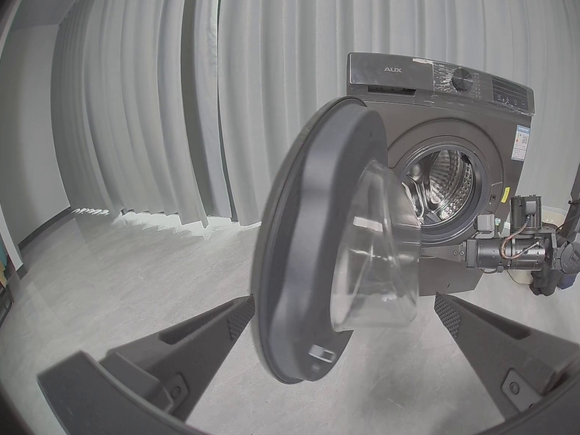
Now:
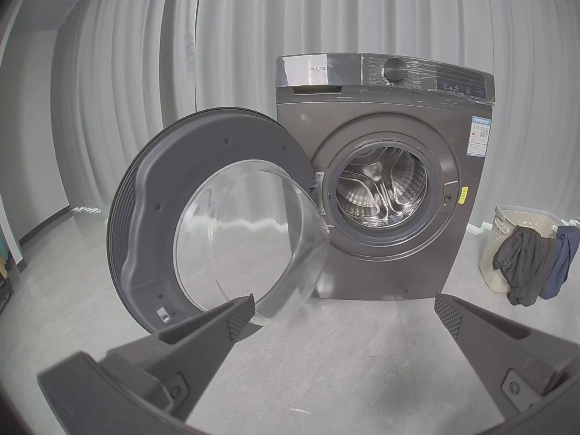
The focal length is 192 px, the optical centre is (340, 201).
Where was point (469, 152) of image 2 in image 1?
[513, 156]
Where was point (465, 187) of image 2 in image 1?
[507, 188]
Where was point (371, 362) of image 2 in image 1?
[427, 355]
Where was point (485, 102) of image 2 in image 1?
[527, 114]
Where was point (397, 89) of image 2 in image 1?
[463, 97]
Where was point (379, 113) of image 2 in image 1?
[445, 118]
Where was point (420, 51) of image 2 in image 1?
[449, 56]
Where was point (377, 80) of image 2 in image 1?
[446, 87]
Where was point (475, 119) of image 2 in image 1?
[519, 127]
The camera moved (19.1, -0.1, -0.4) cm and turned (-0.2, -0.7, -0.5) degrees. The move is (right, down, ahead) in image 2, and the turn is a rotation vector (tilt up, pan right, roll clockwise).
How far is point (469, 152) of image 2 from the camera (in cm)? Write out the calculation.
Same point in image 1: (513, 156)
Lens distortion: too large to triangulate
Depth ≈ 46.9 cm
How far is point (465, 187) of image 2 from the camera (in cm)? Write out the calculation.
Same point in image 1: (507, 188)
Lens distortion: too large to triangulate
Depth ≈ 51.0 cm
